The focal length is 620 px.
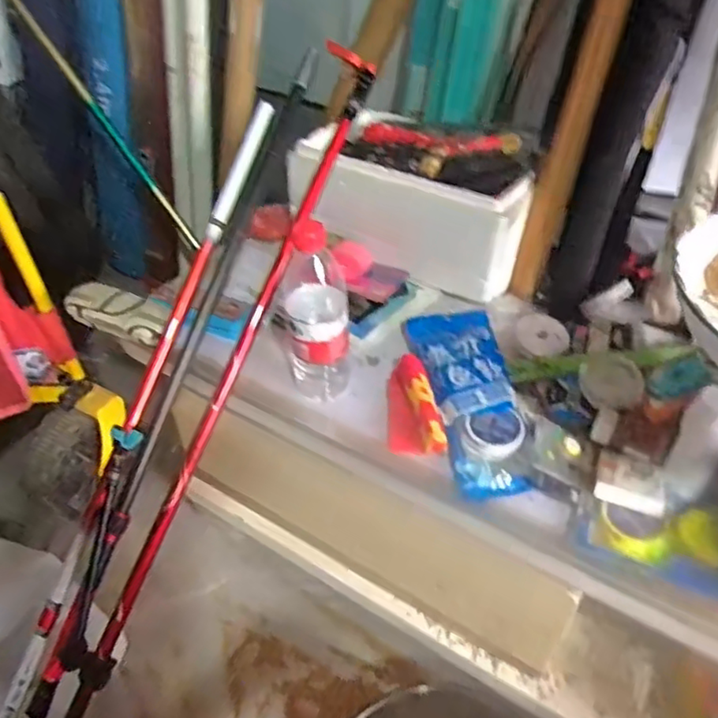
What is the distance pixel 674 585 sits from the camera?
1.723 ft

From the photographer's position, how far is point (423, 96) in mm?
1045

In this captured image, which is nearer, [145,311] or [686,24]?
[686,24]

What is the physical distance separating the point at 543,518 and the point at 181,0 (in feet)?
3.35

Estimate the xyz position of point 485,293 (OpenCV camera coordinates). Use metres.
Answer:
(0.161, -0.083, 0.786)

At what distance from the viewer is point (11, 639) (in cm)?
79.5

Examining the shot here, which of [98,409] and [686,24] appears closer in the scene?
[686,24]

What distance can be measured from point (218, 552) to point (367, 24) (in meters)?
0.94

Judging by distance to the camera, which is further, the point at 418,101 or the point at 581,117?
the point at 418,101

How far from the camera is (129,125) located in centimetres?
131.6

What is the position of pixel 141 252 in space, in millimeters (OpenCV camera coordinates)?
(-462, -227, 1317)

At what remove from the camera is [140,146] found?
4.399ft

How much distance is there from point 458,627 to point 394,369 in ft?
1.21

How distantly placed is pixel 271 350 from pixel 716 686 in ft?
2.07

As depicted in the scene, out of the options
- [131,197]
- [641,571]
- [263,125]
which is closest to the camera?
[641,571]

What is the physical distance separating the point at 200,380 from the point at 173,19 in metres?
0.71

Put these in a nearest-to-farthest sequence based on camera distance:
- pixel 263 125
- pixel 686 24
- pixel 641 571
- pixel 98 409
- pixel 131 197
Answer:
pixel 641 571
pixel 686 24
pixel 263 125
pixel 98 409
pixel 131 197

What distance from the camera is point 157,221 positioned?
1315mm

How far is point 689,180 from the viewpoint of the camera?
0.68 meters

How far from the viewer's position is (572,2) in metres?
0.80

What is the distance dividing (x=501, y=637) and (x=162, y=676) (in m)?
0.57

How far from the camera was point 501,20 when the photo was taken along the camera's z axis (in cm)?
93.2

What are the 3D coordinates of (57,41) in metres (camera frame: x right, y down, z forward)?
(-0.568, -0.600, 1.170)
